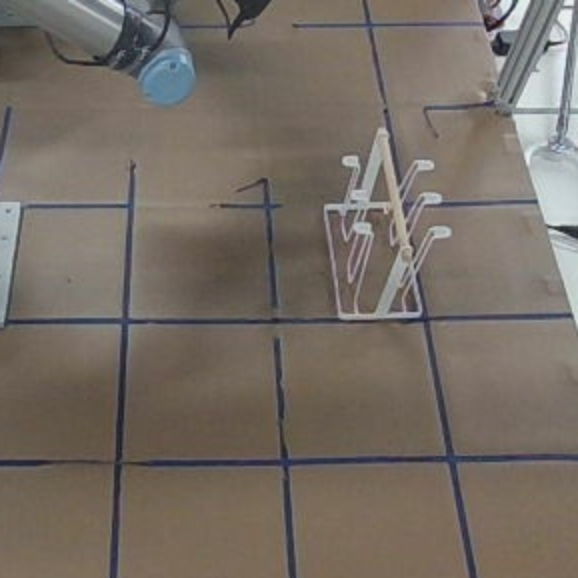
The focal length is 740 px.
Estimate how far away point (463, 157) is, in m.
1.347
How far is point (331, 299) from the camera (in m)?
1.194
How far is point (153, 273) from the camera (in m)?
1.226
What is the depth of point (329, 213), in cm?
128.1
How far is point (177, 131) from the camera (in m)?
1.391
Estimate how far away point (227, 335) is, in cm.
116.7
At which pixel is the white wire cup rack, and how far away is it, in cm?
(373, 281), 120.2 cm
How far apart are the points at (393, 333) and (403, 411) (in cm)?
13.6
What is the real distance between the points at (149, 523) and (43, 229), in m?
0.553
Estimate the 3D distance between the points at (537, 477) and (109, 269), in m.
0.726
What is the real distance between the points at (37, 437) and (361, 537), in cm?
48.2
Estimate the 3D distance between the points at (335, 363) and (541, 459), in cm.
32.2
